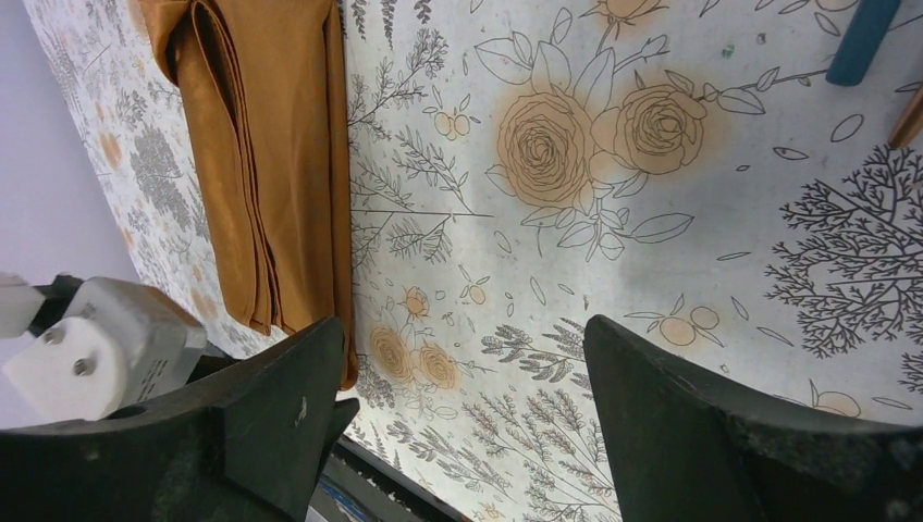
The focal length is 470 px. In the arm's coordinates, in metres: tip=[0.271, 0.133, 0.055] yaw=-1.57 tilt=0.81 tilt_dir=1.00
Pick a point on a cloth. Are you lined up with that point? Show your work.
Cloth: at (248, 54)
Going straight down, the gripper lands at: (552, 267)
Error right in the image ≈ -0.188 m
Error up in the image ≈ 0.072 m
Image right, in the arm's axes = (cos(yaw), sin(yaw)) = (cos(-1.57), sin(-1.57)) = (0.001, -1.000)
Image up, in the arm's axes = (-sin(yaw), cos(yaw)) = (1.000, 0.001)
Move = error right × image right + error up × image up = -0.188 × (0.001, -1.000) + 0.072 × (1.000, 0.001) = (0.072, 0.188) m
Target = tip + move = (0.271, 0.133) + (0.072, 0.188) = (0.343, 0.321) m
Distance to move = √(0.072² + 0.188²) = 0.201 m
Lined up (within 0.02 m)? 0.201 ≥ 0.02, so no
